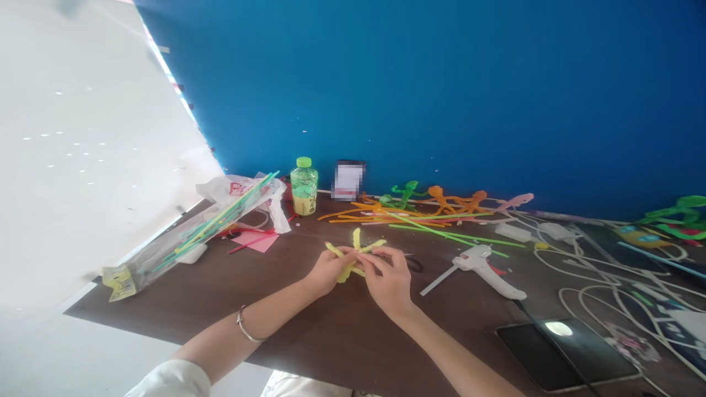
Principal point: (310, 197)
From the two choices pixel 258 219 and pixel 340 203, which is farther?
pixel 340 203

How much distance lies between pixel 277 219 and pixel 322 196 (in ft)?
0.66

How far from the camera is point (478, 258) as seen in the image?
363mm

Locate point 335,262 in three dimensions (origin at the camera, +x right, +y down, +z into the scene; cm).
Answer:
(4.1, 14.5, 29.4)

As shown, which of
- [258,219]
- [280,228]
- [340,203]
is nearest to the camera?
[280,228]

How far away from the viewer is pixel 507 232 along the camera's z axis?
1.428 ft

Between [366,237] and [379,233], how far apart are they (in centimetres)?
4.1

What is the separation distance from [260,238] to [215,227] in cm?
10.6

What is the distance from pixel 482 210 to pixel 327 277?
0.50m

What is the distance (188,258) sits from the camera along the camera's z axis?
355 millimetres

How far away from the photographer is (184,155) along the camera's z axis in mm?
448

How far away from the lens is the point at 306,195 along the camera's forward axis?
0.41 m

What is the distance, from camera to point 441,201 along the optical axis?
1.601 feet

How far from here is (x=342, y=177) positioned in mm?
467

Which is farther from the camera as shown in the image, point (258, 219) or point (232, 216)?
point (258, 219)

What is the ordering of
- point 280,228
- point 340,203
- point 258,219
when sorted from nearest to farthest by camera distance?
point 280,228 → point 258,219 → point 340,203

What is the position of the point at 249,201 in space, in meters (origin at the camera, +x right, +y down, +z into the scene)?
(-0.149, 0.013, 0.429)

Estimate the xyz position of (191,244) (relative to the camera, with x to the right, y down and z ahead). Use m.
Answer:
(-0.253, 0.132, 0.373)

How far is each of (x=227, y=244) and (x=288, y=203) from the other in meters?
0.20

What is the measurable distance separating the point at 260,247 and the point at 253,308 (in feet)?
0.54

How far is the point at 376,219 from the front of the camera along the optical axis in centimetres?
47.1

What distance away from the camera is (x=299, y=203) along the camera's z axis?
447 millimetres
